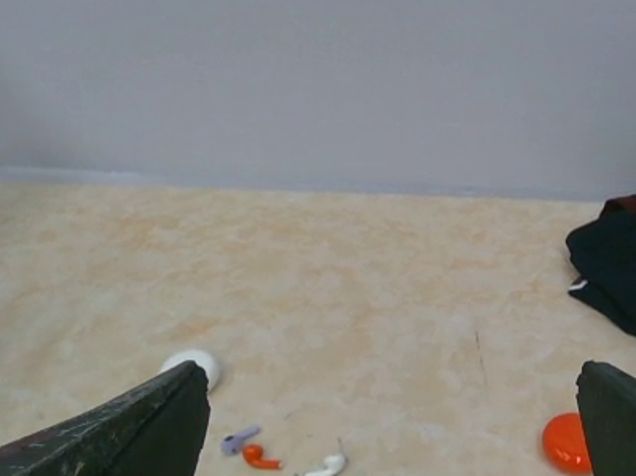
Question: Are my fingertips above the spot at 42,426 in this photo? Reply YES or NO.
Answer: YES.

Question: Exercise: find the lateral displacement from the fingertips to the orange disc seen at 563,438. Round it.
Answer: Maybe 0.11 m to the right.

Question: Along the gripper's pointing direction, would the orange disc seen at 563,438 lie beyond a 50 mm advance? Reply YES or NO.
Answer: YES

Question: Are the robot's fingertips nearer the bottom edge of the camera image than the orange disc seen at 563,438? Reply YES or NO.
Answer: NO.

